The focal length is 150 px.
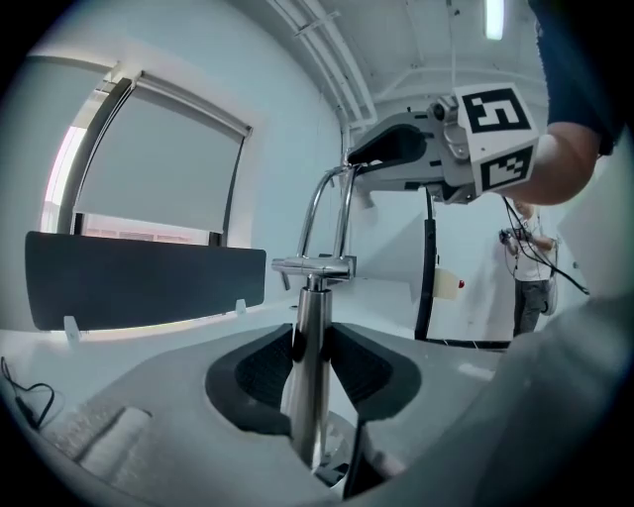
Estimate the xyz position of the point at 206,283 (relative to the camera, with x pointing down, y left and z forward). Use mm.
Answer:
(103, 354, 415)

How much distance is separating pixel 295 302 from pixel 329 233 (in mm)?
810

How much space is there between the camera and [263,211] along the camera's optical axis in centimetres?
71.5

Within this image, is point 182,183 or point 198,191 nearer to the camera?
point 182,183

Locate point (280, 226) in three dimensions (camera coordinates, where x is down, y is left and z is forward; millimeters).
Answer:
(-147, 202, 834)

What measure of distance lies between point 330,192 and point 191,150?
114.7 centimetres

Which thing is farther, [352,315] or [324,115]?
[324,115]

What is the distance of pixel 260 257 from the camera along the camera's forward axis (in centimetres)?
59.3

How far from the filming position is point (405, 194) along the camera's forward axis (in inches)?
58.28

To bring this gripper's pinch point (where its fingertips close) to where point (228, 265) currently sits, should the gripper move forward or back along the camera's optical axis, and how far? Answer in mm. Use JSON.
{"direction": "forward", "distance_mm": 370}

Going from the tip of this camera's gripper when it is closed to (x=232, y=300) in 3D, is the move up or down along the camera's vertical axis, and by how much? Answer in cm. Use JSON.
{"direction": "down", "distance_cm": 12.5}

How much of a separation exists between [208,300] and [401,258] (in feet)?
5.466

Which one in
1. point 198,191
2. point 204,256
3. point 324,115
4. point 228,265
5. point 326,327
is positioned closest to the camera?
point 326,327

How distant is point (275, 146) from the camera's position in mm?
762

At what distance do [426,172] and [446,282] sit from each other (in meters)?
0.502

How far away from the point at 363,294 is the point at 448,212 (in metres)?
1.397

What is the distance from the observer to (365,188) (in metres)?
0.169

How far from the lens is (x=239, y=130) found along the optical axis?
0.688 meters

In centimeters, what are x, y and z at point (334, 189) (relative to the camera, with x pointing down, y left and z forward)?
(-64.0, -18.5, 145.9)

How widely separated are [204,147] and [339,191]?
51.20 inches

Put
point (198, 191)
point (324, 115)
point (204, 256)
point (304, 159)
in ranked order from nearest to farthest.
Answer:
point (204, 256), point (198, 191), point (304, 159), point (324, 115)

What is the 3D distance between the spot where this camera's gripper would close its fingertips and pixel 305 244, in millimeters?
61

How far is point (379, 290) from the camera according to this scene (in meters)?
1.051

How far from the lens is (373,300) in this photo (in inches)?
32.29

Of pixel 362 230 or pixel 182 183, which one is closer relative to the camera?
pixel 182 183

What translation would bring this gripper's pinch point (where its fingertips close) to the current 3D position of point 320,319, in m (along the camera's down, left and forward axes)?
(-0.007, 0.005, -0.013)

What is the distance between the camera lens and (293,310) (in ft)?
2.060
